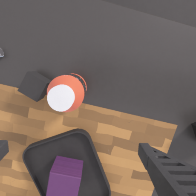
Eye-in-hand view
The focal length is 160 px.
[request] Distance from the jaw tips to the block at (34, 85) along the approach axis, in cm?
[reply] 16.0 centimetres
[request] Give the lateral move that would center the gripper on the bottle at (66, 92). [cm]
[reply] Left 1.7 centimetres
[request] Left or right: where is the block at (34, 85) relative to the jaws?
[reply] Left
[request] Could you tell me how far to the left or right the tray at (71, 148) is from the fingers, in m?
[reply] Left 0.027 metres
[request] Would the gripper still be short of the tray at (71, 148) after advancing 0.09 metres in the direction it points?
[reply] Yes
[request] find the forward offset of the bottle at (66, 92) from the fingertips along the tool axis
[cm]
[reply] 9.0 centimetres
